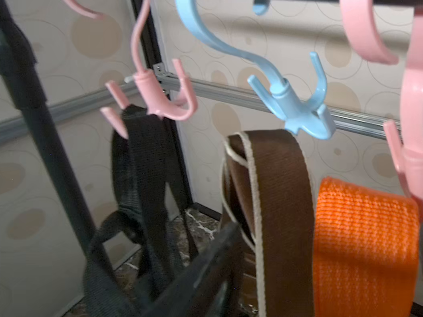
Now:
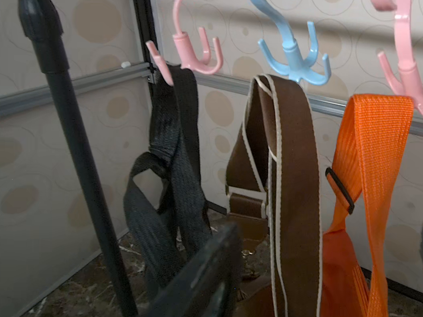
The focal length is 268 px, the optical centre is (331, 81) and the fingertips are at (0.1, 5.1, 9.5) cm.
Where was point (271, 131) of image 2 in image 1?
[248, 210]
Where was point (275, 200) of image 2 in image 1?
[262, 293]
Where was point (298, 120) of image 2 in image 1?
[288, 191]
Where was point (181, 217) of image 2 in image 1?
[161, 284]
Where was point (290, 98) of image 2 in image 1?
[277, 161]
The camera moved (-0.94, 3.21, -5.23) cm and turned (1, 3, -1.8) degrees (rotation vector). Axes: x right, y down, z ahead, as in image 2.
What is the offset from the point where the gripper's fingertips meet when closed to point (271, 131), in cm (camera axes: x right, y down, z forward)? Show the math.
Same point in image 1: (248, 210)
Lens distortion: small
Without the rotation = (248, 210) rotated by (-1, -3, 1.8) degrees = (227, 215)
Shift in y = 215 - 131 = 84 px
Pixels from centre = 215 - 81 = 134 px
Depth = (focal length × move down - pixels from centre × move ahead) / shift = (268 × 3.21 - 134 × (-5.23)) / 84 = (860.28 - (-700.82)) / 84 = 1561.1 / 84 = 18.6 cm
Right of the camera ≈ -4.2 cm
Down from the camera ≈ 3.3 cm
Offset = (right, down, depth) - fingertips = (-4.2, 3.3, 18.6) - (0.1, 5.1, 9.5) = (-4.3, -1.8, 9.1) cm
Between the fingers? no
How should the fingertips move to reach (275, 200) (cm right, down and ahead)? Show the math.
Same point in image 1: (262, 293)
Lens distortion: small
Without the rotation = (262, 293) rotated by (-1, -3, 1.8) degrees = (239, 302)
Shift in y = 302 - 200 = 102 px
Pixels from centre = 302 - 81 = 221 px
Depth = (focal length × move down - pixels from centre × move ahead) / shift = (268 × 3.21 - 221 × (-5.23)) / 102 = (860.28 - (-1155.83)) / 102 = 2016.11 / 102 = 19.8 cm
Right of the camera ≈ -4.2 cm
Down from the camera ≈ 8.2 cm
Offset = (right, down, depth) - fingertips = (-4.2, 8.2, 19.8) - (0.1, 5.1, 9.5) = (-4.3, 3.1, 10.3) cm
Between the fingers? no
